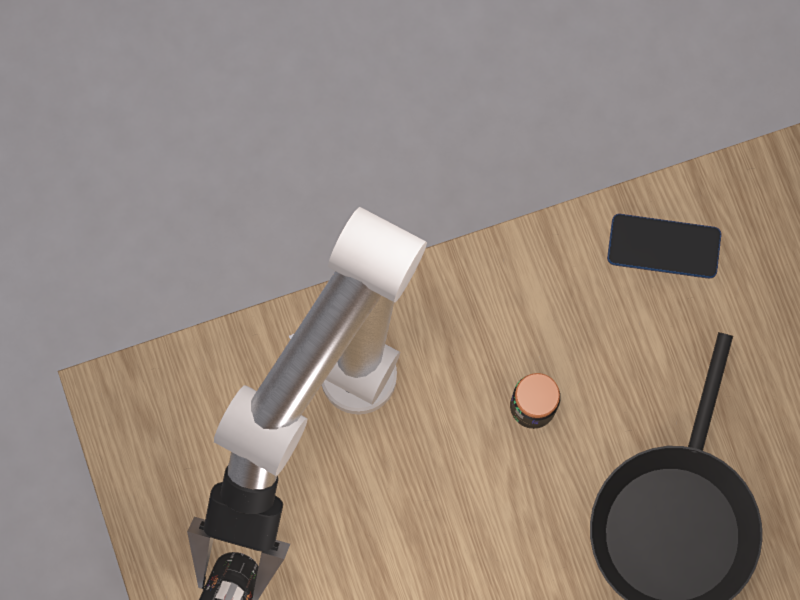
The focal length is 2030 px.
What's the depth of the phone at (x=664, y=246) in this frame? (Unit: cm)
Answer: Maybe 294 cm.
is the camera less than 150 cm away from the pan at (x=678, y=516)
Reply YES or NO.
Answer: NO.
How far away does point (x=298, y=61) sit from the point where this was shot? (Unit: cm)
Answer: The camera is 386 cm from point (x=298, y=61).
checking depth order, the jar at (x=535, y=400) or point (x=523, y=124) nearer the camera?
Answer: Pretty sure it's the jar at (x=535, y=400).
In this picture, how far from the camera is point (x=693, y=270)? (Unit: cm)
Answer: 294 cm or so.
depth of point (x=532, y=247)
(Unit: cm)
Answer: Its depth is about 295 cm.
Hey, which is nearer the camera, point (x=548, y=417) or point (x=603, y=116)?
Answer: Point (x=548, y=417) is nearer the lens.
